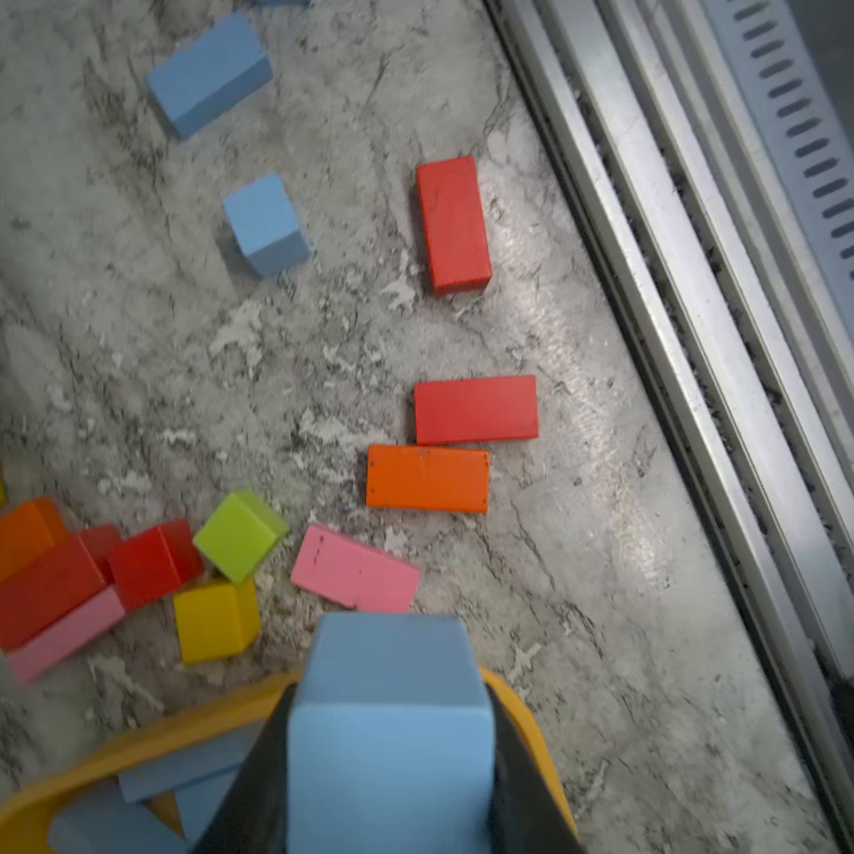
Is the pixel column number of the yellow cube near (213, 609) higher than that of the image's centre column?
No
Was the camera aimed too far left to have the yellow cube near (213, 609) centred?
No
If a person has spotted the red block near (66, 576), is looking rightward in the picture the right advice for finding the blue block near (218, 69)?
Yes
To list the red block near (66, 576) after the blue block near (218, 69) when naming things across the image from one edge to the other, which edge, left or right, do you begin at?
Right
